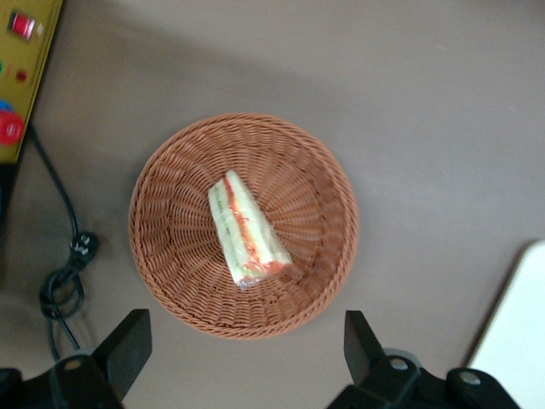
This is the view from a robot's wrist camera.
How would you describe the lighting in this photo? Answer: The lighting is soft and fairly even, with gentle shadows on the grey surface.
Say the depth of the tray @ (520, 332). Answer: The tray @ (520, 332) sits 47.6 centimeters from the camera.
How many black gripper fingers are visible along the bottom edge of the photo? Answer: Two gripper fingers
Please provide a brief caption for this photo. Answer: Wrapped sandwich in a round wicker basket
